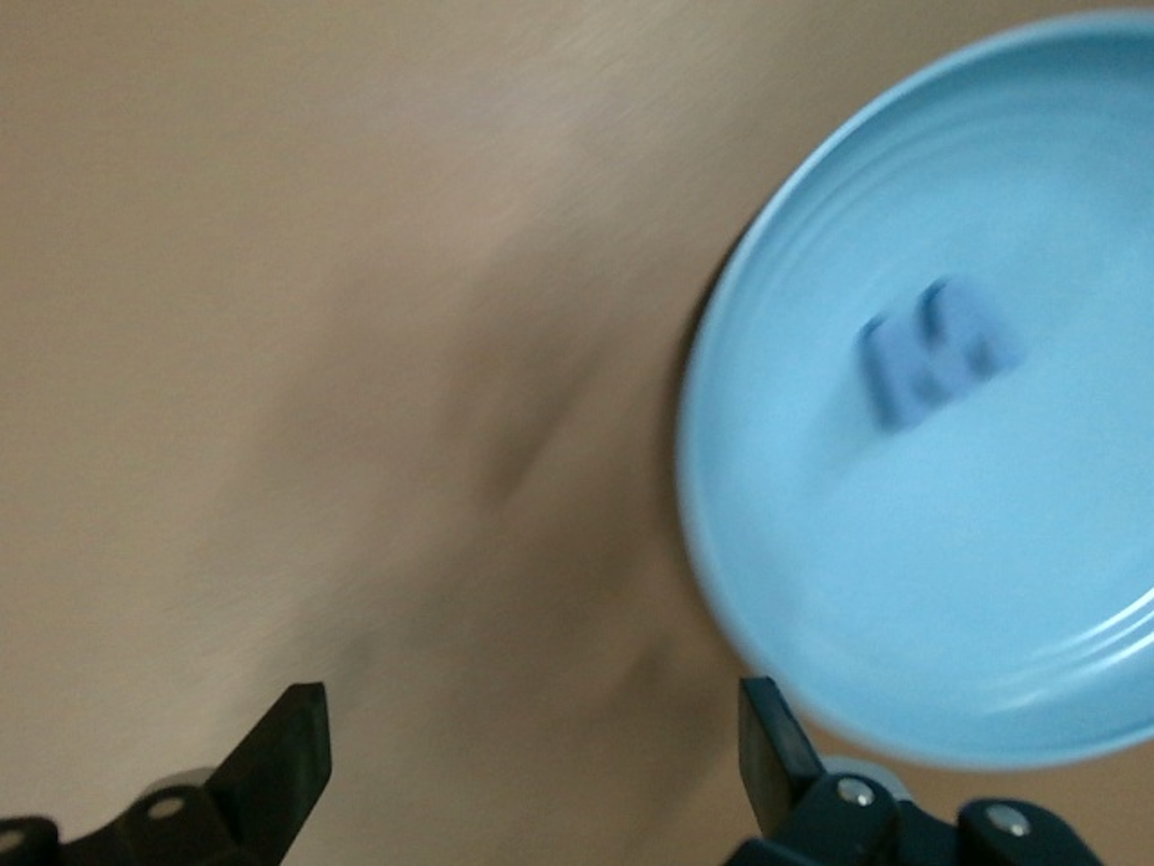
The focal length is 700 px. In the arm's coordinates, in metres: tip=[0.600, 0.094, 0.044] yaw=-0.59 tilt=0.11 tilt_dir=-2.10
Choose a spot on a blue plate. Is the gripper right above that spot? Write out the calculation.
Blue plate: at (940, 578)
Spot straight below the gripper: (542, 595)
Gap right in the image: about 0.121 m
Gap up in the image: about 0.004 m
Image right, in the arm's axes = (cos(yaw), sin(yaw)) = (cos(-0.59), sin(-0.59)) = (0.831, -0.556)
Image up, in the arm's axes = (-sin(yaw), cos(yaw)) = (0.556, 0.831)
Move = gap right * image right + gap up * image up = 0.121 * (0.831, -0.556) + 0.004 * (0.556, 0.831) = (0.103, -0.064) m
New position = tip + move = (0.600, 0.094) + (0.103, -0.064) = (0.703, 0.030) m
Length of the move = sqrt(0.103^2 + (-0.064)^2) = 0.121 m
Lined up (within 0.02 m)? 0.121 >= 0.02, so no
